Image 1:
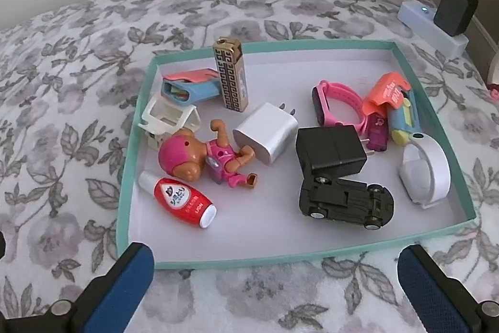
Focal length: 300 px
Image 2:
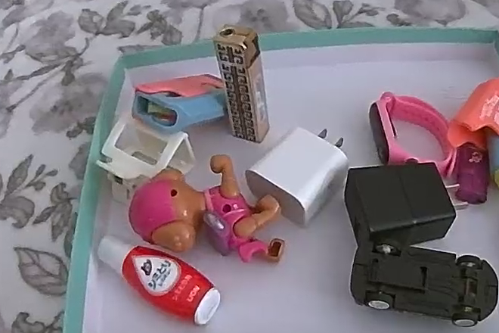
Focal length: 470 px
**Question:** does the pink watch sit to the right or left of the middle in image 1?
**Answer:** Right.

